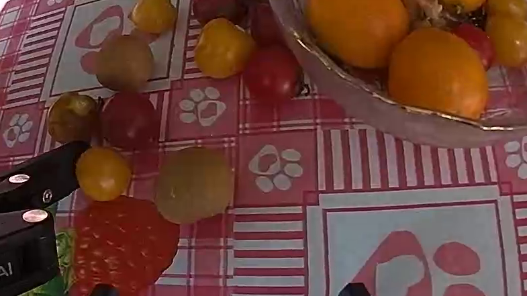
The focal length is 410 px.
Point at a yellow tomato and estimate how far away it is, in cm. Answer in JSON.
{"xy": [102, 172], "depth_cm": 14.6}
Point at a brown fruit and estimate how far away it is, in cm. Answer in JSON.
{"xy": [124, 60], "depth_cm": 15.6}
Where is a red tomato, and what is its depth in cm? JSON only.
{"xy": [273, 72], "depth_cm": 13.9}
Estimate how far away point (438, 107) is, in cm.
10.8
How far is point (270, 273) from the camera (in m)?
0.134
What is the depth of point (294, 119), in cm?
15.0
